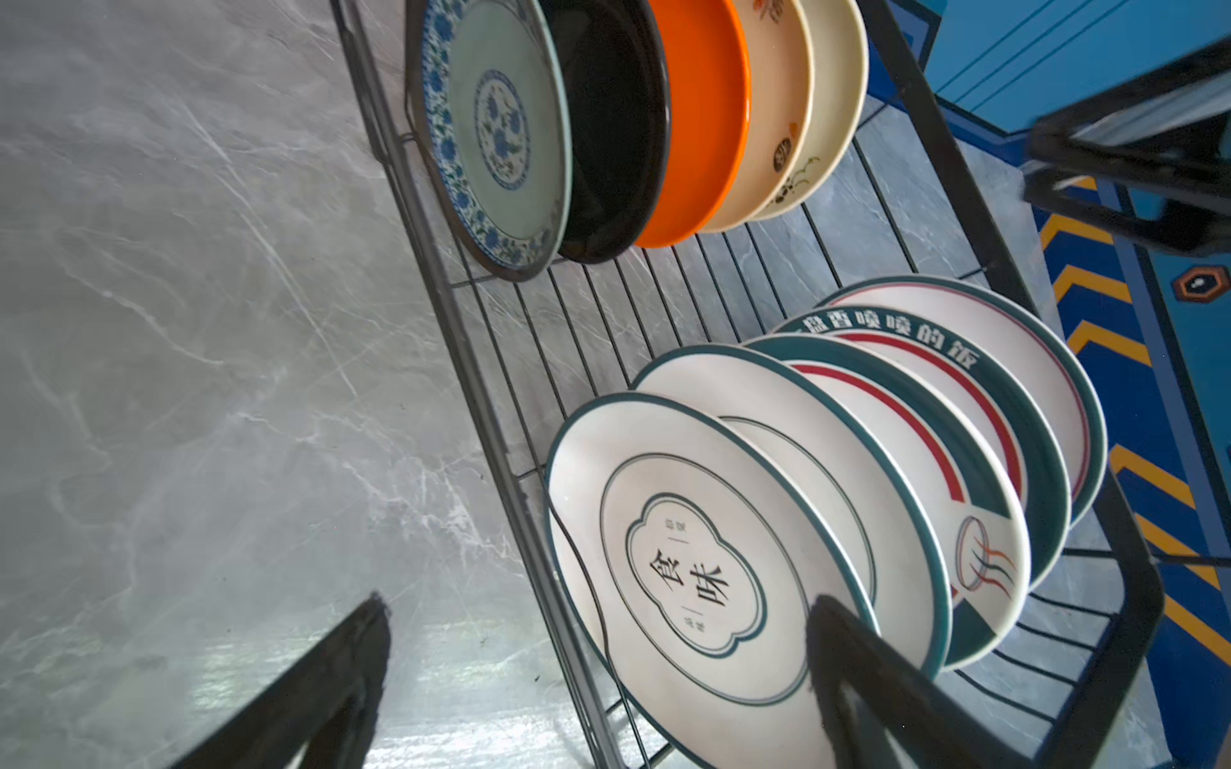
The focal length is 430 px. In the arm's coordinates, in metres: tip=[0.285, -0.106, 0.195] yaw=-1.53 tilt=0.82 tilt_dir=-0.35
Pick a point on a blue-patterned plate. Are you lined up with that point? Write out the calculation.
Blue-patterned plate: at (489, 110)
Where the gripper would land, going straight down: (478, 553)
Error right in the picture ≈ -0.021 m (measured parallel to the ground, though from here the point appears right of the landing spot)
Error up in the picture ≈ 0.217 m
Picture right, in the arm's axes = (cos(yaw), sin(yaw)) = (cos(-1.53), sin(-1.53)) = (0.041, -0.999)
Picture up, in the arm's axes = (-sin(yaw), cos(yaw)) = (0.999, 0.041)
Move = error right · picture right + error up · picture up = -0.021 · (0.041, -0.999) + 0.217 · (0.999, 0.041) = (0.216, 0.030) m
New position = tip + move = (0.285, -0.106) + (0.216, 0.030) = (0.501, -0.076) m
Distance to move = √(0.216² + 0.030²) = 0.218 m
Lined up (within 0.02 m)? 0.218 ≥ 0.02, so no
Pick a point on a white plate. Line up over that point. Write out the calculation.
White plate: at (763, 398)
Where the gripper would land, going straight down: (478, 553)
Error right in the picture ≈ 0.094 m
Error up in the picture ≈ 0.065 m
Picture right, in the arm's axes = (cos(yaw), sin(yaw)) = (cos(-1.53), sin(-1.53)) = (0.041, -0.999)
Picture up, in the arm's axes = (-sin(yaw), cos(yaw)) = (0.999, 0.041)
Move = error right · picture right + error up · picture up = 0.094 · (0.041, -0.999) + 0.065 · (0.999, 0.041) = (0.069, -0.091) m
New position = tip + move = (0.285, -0.106) + (0.069, -0.091) = (0.354, -0.197) m
Distance to move = √(0.069² + (-0.091)²) = 0.114 m
Lined up already (within 0.02 m)? 0.114 ≥ 0.02, so no
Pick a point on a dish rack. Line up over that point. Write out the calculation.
Dish rack: at (622, 292)
Where the gripper would land, going straight down: (478, 553)
Error right in the picture ≈ 0.094 m
Error up in the picture ≈ 0.174 m
Picture right, in the arm's axes = (cos(yaw), sin(yaw)) = (cos(-1.53), sin(-1.53)) = (0.041, -0.999)
Picture up, in the arm's axes = (-sin(yaw), cos(yaw)) = (0.999, 0.041)
Move = error right · picture right + error up · picture up = 0.094 · (0.041, -0.999) + 0.174 · (0.999, 0.041) = (0.178, -0.087) m
New position = tip + move = (0.285, -0.106) + (0.178, -0.087) = (0.463, -0.193) m
Distance to move = √(0.178² + (-0.087)²) = 0.198 m
Lined up already (within 0.02 m)? 0.198 ≥ 0.02, so no
